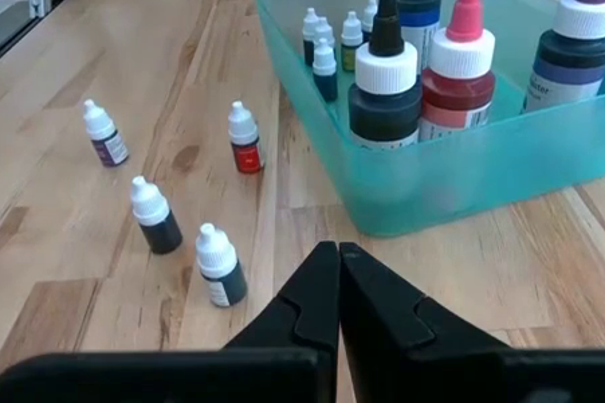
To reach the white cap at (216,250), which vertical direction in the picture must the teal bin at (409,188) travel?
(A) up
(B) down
B
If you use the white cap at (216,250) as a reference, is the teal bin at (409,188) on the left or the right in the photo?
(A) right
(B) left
A
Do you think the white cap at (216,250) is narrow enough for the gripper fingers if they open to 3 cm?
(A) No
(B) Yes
B
